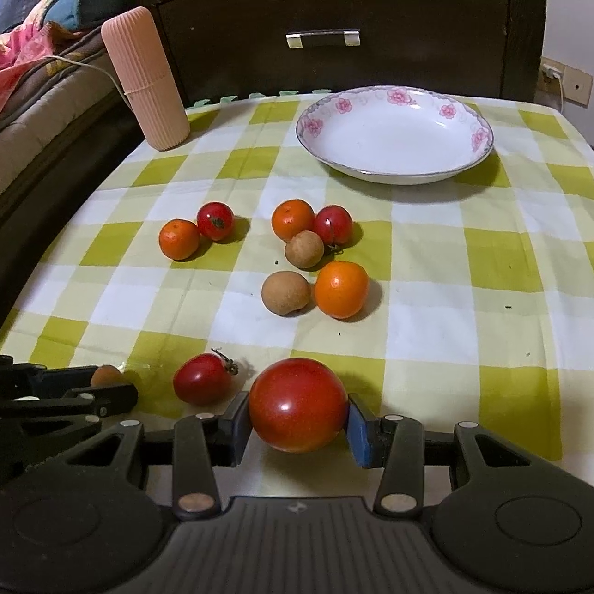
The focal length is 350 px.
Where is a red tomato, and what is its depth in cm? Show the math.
Location: (297, 399)
Edges: (249, 405), (348, 405)
Span in the image = 348 - 249 = 99 px
Real span: about 3.7 cm
Distance from the camera = focal length * real span / span in the image = 350 * 3.7 / 99 = 13.1 cm
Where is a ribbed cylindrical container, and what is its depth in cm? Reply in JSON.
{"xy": [148, 74], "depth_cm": 27.0}
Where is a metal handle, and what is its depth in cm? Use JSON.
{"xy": [323, 36], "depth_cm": 30.2}
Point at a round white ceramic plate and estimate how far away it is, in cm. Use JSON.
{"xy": [382, 134], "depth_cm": 29.6}
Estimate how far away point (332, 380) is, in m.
0.13
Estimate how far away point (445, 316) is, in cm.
19.7
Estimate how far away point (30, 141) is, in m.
0.26
